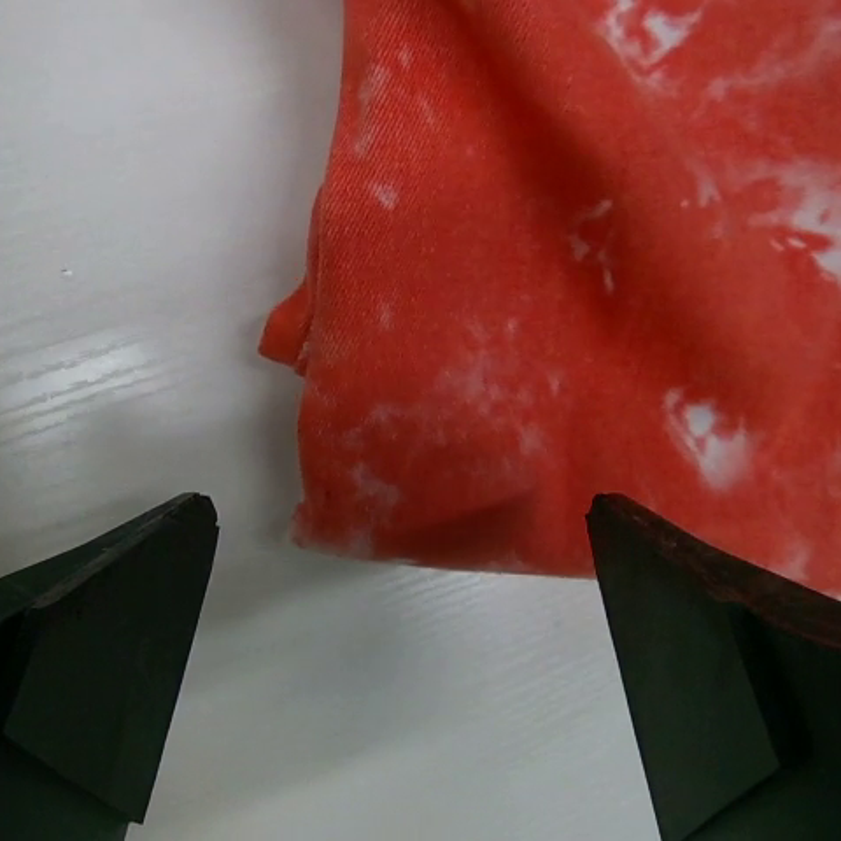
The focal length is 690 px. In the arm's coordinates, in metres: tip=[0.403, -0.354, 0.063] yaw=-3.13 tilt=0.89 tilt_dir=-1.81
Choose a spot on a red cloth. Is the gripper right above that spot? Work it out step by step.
Red cloth: pixel (600, 298)
Where the gripper would land: (389, 498)
Gap right in the image ~ 0.052 m
Gap up in the image ~ 0.047 m
Image right, in the arm's axes = (cos(yaw), sin(yaw)) = (cos(-3.13), sin(-3.13)) = (-1.000, -0.012)
Image up, in the arm's axes = (-sin(yaw), cos(yaw)) = (0.012, -1.000)
Move = gap right * image right + gap up * image up = 0.052 * (-1.000, -0.012) + 0.047 * (0.012, -1.000) = (-0.051, -0.048) m
New position = tip + move = (0.403, -0.354) + (-0.051, -0.048) = (0.352, -0.402) m
Distance to move = sqrt((-0.051)**2 + (-0.048)**2) = 0.070 m
Lined up (within 0.02 m)? 0.070 >= 0.02, so no
